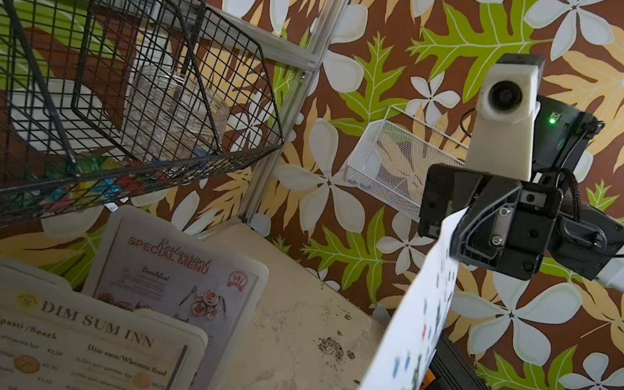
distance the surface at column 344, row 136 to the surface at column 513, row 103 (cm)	53.6
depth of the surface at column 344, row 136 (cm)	74.3
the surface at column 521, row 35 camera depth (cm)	56.3
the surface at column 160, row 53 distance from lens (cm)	40.2
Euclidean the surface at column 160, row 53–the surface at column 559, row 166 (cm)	43.2
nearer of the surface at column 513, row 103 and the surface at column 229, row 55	surface at column 513, row 103
